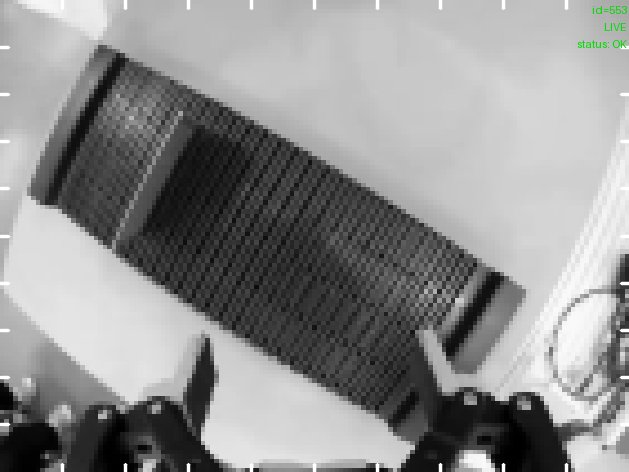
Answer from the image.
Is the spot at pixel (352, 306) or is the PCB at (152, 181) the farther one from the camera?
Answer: the spot at pixel (352, 306)
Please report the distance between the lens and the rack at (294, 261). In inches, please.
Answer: roughly 12.4 in
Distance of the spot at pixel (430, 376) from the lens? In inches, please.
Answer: roughly 4.3 in
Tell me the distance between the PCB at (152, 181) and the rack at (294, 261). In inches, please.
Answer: roughly 5.5 in
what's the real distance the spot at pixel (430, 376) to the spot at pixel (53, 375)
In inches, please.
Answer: roughly 66.8 in
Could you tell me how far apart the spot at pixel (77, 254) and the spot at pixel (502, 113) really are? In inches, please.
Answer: roughly 18.8 in
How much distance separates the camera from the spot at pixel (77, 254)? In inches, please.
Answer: roughly 13.0 in
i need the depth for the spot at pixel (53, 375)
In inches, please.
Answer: roughly 47.0 in
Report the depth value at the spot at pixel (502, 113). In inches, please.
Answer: roughly 12.4 in
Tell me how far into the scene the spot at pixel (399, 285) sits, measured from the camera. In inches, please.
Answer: roughly 12.1 in
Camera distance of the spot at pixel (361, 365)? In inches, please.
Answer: roughly 12.4 in
